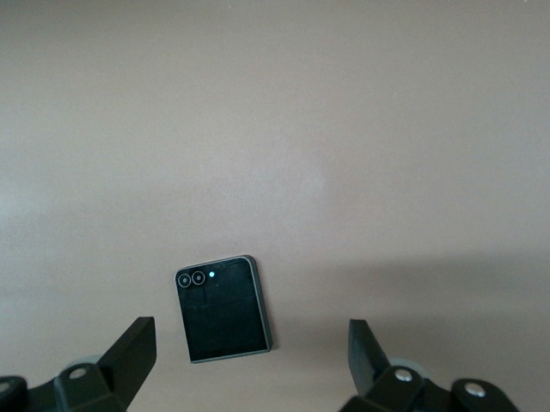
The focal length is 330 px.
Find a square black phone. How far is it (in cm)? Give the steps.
Location: (226, 325)
Edges: (214, 261), (232, 356)
Size in the image = √((232 − 214)² + (356 − 261)²) = 97 px
Real size ≈ 8.4 cm
Depth = focal length × real size / size in the image = 330 × 8.4 / 97 = 28.6 cm
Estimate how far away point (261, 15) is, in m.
0.31
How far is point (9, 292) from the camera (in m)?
0.34
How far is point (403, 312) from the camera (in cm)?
27.5
